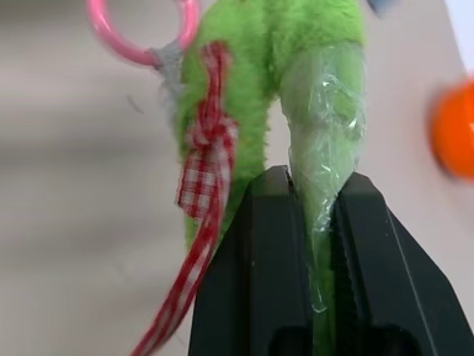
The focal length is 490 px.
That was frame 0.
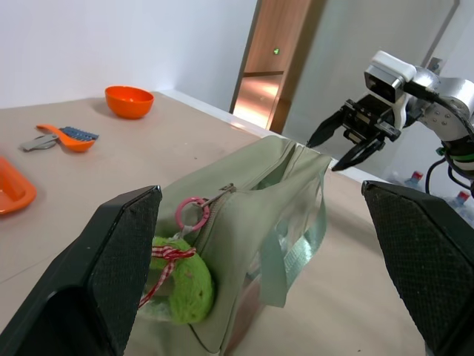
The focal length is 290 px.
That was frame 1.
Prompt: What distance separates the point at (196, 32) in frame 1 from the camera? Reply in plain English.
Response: Depth: 910 mm.

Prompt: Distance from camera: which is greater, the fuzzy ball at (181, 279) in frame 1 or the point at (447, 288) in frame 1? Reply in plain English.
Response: Probably the fuzzy ball at (181, 279) in frame 1.

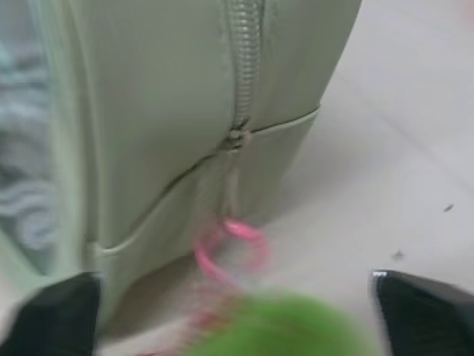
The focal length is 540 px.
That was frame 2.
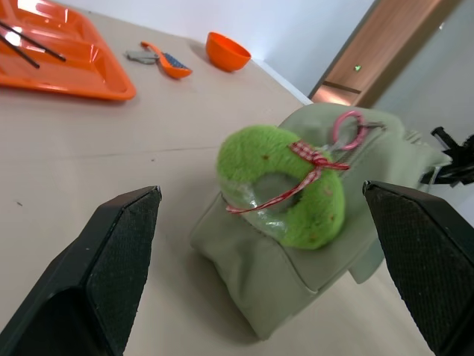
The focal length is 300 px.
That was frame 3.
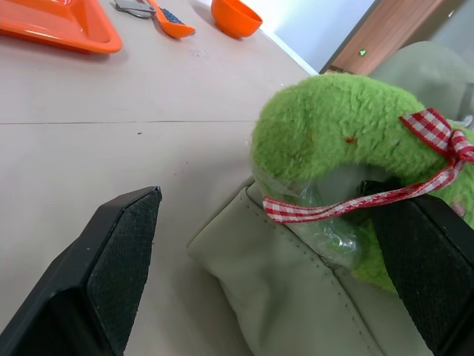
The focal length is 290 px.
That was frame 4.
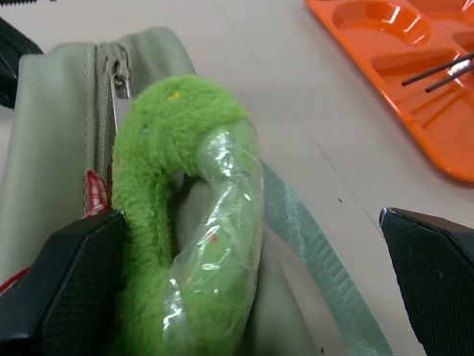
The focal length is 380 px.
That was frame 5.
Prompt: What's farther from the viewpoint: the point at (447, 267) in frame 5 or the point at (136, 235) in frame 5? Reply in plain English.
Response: The point at (136, 235) in frame 5 is further.

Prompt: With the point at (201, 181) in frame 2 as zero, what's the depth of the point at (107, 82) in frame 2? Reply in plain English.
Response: -50 mm.

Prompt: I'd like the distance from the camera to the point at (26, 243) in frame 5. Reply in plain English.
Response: Estimated at 95 mm.

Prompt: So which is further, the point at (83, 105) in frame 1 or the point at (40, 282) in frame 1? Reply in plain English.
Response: That's the point at (83, 105) in frame 1.

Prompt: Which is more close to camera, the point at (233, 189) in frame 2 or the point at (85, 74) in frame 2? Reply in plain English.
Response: The point at (85, 74) in frame 2, I think.

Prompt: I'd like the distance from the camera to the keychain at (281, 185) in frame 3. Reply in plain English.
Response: I'd say 165 mm.

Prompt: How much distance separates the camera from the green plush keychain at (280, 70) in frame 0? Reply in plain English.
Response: It's roughly 94 mm from the lens.

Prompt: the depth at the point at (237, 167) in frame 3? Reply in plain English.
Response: Roughly 165 mm.

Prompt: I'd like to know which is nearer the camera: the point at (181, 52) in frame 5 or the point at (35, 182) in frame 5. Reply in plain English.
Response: The point at (35, 182) in frame 5 is closest.

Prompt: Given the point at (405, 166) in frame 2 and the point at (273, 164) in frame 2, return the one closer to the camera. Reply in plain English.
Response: The point at (273, 164) in frame 2, it seems.

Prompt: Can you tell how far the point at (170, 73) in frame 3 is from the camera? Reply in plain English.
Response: 476 mm, roughly.

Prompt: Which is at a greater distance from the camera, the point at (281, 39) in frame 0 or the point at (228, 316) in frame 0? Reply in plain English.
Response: My answer is the point at (281, 39) in frame 0.

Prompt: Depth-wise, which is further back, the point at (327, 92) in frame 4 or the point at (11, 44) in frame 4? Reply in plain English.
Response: The point at (11, 44) in frame 4 is further.

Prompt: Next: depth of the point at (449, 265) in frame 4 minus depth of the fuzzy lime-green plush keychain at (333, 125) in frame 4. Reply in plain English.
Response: -21 mm.

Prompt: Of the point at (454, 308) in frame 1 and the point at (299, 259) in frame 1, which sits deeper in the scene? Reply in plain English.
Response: The point at (299, 259) in frame 1, I'd say.

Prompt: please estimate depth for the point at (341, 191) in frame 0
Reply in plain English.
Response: Its depth is about 79 mm.

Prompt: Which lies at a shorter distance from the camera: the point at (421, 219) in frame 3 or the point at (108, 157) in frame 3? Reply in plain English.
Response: The point at (421, 219) in frame 3, I think.

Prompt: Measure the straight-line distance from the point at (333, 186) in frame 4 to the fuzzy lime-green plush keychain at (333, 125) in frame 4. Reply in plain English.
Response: It's about 20 mm.

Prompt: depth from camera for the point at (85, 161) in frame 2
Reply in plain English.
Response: 127 mm or so.

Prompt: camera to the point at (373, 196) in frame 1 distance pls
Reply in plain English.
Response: It's 98 mm away.

